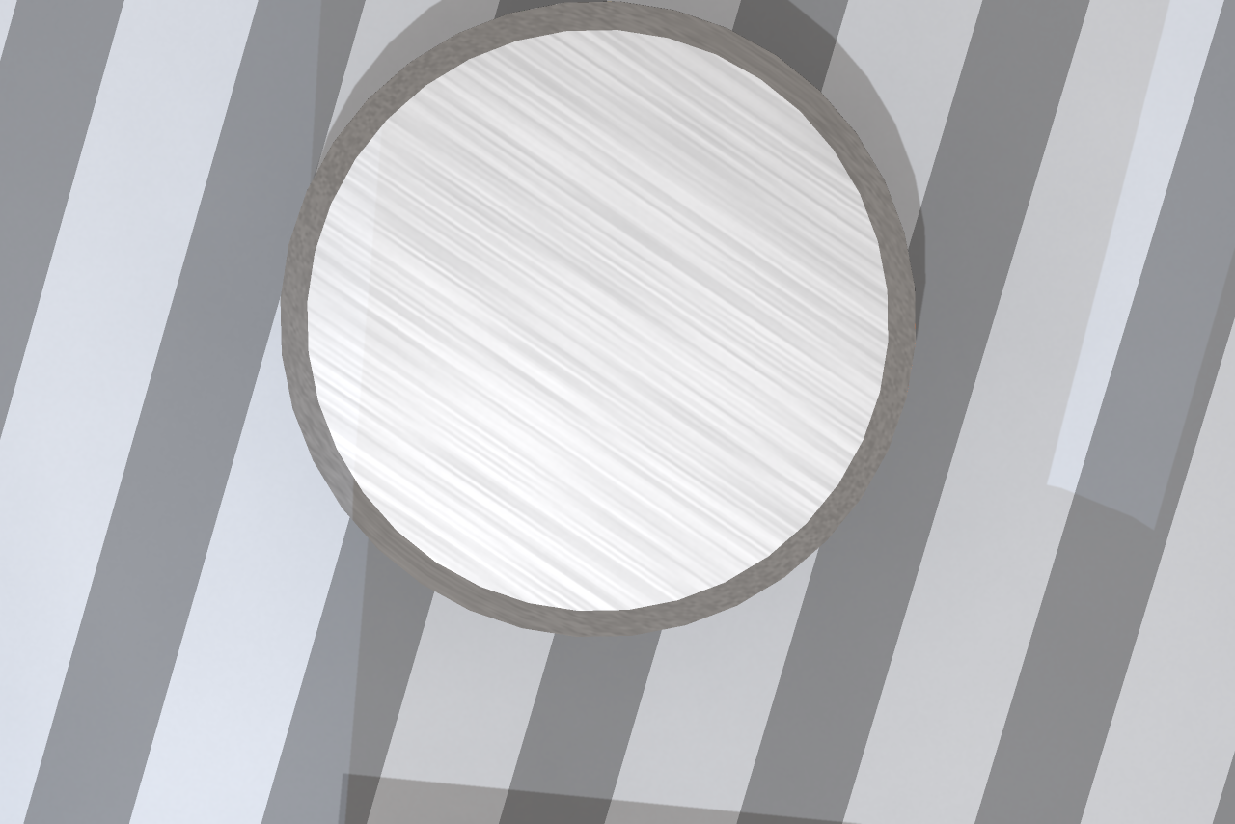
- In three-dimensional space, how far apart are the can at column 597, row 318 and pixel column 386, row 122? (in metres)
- approx. 0.038 m
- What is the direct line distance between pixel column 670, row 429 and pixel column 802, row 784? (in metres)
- approx. 0.067 m
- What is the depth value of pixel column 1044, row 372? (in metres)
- approx. 0.451 m
